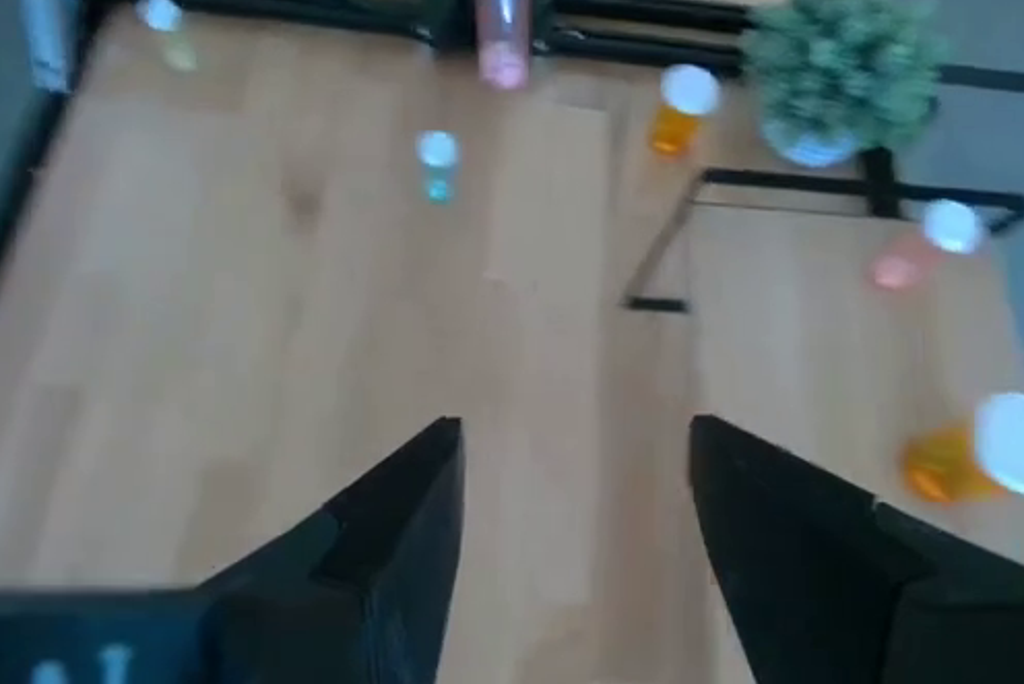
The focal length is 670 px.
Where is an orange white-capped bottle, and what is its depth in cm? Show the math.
Location: (950, 234)
Opposite edges: (890, 289), (968, 210)
Apparent size = sqrt((968 - 890)**2 + (289 - 210)**2) = 111 px
Actual size ~ 5.9 cm
Distance = focal length * actual size / apparent size = 670 * 5.9 / 111 = 35.6 cm
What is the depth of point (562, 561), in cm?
46.5
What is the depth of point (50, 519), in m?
0.452
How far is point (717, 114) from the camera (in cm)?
62.5
